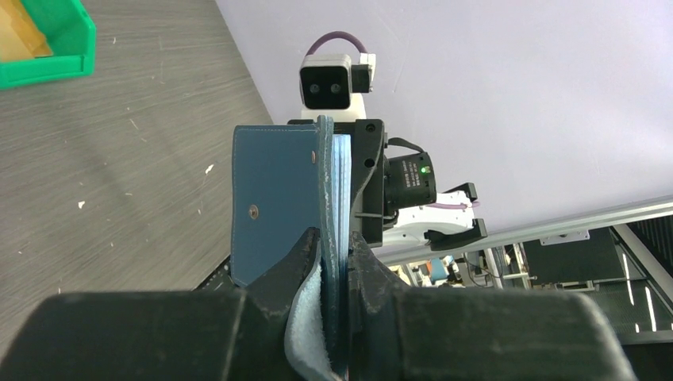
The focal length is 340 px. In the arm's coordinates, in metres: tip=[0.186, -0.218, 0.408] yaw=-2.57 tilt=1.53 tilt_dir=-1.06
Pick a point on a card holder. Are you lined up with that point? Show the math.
Card holder: at (274, 199)
Where the gripper would land if lowered vertically: left of the image
Error right in the image ≈ -0.009 m (measured parallel to the ground, though from here the point appears right of the landing spot)
Error up in the image ≈ 0.023 m
Image right, in the arm's axes = (cos(yaw), sin(yaw)) = (cos(-2.57), sin(-2.57)) = (-0.841, -0.541)
Image up, in the arm's axes = (-sin(yaw), cos(yaw)) = (0.541, -0.841)
Move = error right × image right + error up × image up = -0.009 × (-0.841, -0.541) + 0.023 × (0.541, -0.841) = (0.020, -0.014) m
Goal = tip + move = (0.186, -0.218) + (0.020, -0.014) = (0.206, -0.232) m
Distance to move = √(0.020² + (-0.014)²) = 0.024 m
Lined up (within 0.02 m)? 0.024 ≥ 0.02, so no
